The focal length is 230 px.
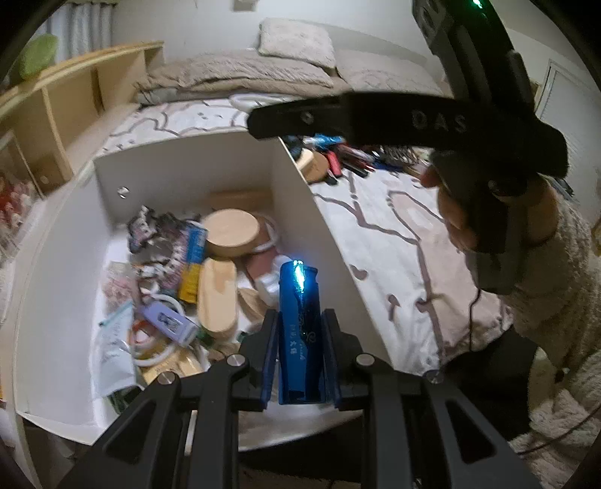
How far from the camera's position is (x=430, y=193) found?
457mm

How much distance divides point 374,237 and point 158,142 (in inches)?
13.21

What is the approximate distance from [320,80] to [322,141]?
59.6 cm

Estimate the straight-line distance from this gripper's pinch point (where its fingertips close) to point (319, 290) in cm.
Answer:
6.6

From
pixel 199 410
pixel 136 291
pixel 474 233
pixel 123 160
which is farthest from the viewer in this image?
pixel 123 160

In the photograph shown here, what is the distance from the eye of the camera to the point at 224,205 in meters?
0.309

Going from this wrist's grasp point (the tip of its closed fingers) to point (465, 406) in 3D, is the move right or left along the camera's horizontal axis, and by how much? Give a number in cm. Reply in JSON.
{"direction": "right", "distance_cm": 5.3}

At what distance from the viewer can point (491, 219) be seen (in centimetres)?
10.3

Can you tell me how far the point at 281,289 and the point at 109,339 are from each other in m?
0.169

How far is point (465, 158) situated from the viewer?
0.295 feet

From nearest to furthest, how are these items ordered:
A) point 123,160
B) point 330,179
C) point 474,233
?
1. point 474,233
2. point 123,160
3. point 330,179

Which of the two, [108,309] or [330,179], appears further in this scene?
[330,179]

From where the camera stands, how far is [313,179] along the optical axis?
0.408 metres

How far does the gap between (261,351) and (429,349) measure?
24.9cm

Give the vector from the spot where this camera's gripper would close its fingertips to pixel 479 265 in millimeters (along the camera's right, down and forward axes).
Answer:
(136, -29, 3)

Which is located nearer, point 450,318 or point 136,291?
point 136,291

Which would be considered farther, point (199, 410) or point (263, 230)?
point (263, 230)

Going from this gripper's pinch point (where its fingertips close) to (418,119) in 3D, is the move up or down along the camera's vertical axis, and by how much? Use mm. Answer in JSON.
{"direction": "up", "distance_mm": 78}

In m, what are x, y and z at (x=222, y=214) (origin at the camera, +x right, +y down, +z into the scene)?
(-0.091, -0.053, 0.266)

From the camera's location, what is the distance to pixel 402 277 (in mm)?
300

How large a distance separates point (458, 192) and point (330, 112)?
8.9cm

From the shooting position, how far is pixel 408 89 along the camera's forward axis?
0.874 metres

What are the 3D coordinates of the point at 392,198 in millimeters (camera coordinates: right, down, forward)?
(187, -118, 420)

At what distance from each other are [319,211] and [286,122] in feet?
0.288

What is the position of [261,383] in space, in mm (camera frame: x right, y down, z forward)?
(-13, 43, 71)

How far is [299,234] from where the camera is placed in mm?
228

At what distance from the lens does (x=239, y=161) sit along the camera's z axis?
11.24 inches
